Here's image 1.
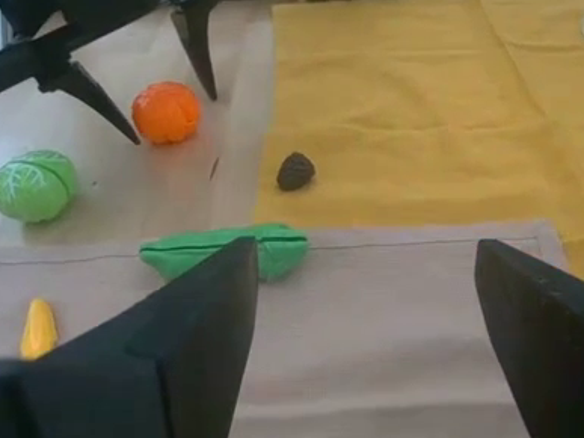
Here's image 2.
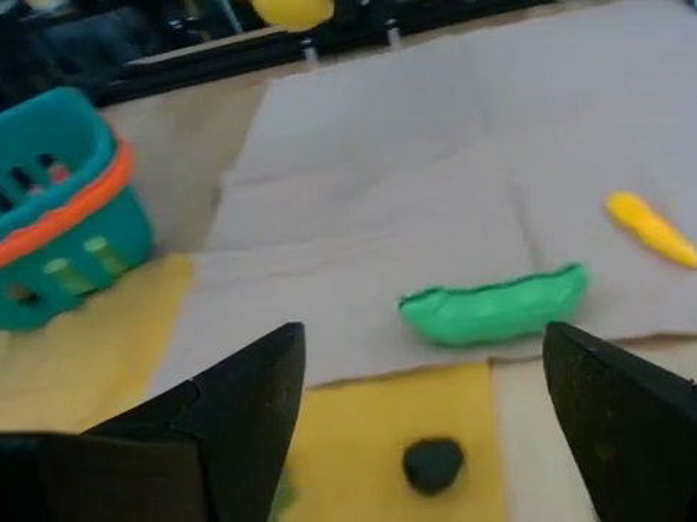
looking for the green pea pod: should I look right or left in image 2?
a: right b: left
a: right
